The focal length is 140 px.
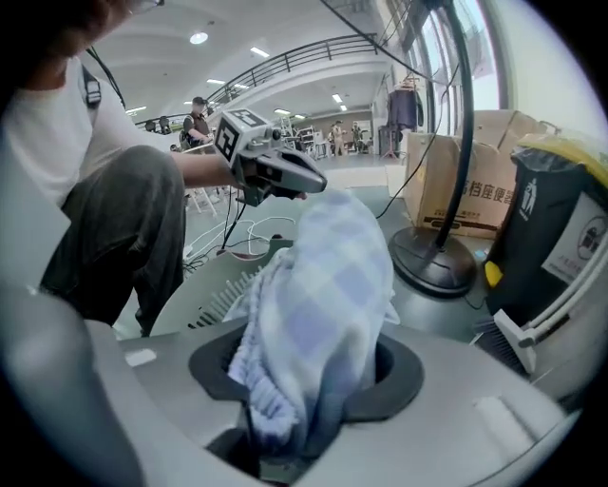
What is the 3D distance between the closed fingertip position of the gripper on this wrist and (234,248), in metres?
0.810

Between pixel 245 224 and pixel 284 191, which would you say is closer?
pixel 284 191

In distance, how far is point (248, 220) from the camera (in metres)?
1.074

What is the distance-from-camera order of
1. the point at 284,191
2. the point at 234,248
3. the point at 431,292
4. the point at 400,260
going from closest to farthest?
the point at 284,191, the point at 431,292, the point at 400,260, the point at 234,248

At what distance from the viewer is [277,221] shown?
3.171 feet

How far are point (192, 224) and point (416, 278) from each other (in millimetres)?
1858

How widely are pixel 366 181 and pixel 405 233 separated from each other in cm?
103.8

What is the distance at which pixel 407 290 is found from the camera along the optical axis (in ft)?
1.407

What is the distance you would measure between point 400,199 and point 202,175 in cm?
120.2

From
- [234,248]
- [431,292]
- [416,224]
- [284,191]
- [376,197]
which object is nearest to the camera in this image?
[284,191]

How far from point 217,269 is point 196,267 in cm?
65.4

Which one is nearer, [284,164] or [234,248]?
[284,164]

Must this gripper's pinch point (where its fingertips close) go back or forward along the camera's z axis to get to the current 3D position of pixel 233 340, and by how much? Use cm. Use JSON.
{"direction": "back", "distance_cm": 3.5}

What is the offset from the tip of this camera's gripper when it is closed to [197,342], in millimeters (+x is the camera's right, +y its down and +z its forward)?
(-46, -4, -54)

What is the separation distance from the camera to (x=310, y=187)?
7.65 inches

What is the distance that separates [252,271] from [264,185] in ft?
0.603

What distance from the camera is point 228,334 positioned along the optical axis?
0.069 metres

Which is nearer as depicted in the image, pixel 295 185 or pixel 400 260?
pixel 295 185

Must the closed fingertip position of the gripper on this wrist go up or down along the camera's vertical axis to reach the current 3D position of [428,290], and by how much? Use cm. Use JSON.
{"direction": "down", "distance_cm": 10.2}

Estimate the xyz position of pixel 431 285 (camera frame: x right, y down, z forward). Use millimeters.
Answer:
(434, 139, 382)

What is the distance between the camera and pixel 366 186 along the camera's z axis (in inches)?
49.69

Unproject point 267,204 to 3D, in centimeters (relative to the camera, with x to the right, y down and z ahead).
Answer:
(-34.3, -38.2, 128.3)

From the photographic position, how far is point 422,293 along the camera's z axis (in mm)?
401

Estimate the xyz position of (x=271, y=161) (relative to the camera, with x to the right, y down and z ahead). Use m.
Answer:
(-0.048, -0.121, 0.187)

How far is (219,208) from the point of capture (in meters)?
1.515

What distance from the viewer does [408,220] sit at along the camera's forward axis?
73.4cm

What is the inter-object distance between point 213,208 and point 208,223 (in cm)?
22.4
